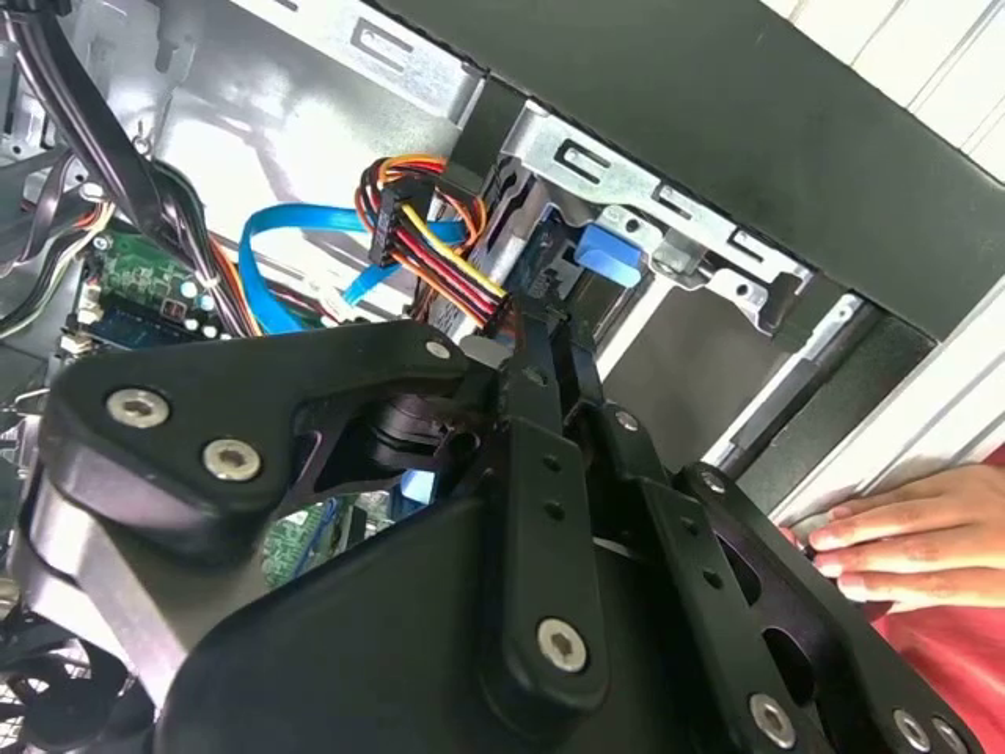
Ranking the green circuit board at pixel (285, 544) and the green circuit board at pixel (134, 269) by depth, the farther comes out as the green circuit board at pixel (285, 544).
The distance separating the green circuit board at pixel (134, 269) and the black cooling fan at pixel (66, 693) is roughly 22.8 centimetres.
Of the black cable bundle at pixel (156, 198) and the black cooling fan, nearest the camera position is the black cable bundle.
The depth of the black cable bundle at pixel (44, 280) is 29.5 centimetres.
